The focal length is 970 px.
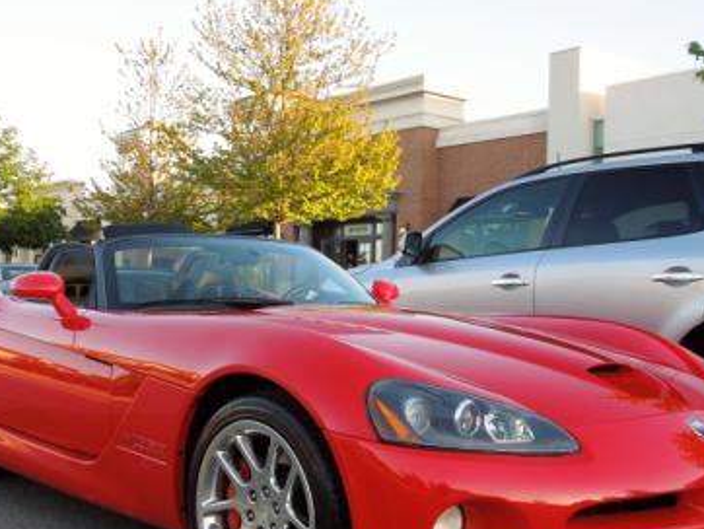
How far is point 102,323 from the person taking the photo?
3.72 m

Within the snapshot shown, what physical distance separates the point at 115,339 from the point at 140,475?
54 centimetres

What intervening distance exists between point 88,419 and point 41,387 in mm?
449

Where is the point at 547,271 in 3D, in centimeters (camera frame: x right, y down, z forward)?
(111, 4, 557)

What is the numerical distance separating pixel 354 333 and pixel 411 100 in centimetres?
2827

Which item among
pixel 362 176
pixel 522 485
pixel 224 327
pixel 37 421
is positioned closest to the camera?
pixel 522 485

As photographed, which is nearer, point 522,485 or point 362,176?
point 522,485

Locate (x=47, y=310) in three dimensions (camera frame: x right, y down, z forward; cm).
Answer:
(-130, 20, 411)

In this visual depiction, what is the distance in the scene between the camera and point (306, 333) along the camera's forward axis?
299 centimetres

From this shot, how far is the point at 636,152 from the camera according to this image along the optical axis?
5728mm

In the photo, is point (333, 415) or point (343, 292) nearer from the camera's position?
point (333, 415)

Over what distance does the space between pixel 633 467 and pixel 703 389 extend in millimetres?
784

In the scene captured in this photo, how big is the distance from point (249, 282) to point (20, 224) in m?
40.1

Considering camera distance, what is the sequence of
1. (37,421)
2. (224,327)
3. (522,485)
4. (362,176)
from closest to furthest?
(522,485) → (224,327) → (37,421) → (362,176)

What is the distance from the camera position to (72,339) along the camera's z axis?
3.81 meters

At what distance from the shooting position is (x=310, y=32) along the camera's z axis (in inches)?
923

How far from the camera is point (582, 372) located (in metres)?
3.09

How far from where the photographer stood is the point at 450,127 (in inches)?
1194

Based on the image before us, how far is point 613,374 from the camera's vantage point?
3.16 metres

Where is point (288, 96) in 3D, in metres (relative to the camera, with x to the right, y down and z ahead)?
(-1.50, -3.98, 22.97)

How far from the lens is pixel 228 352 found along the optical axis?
10.1 ft

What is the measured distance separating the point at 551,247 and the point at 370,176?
17844 mm
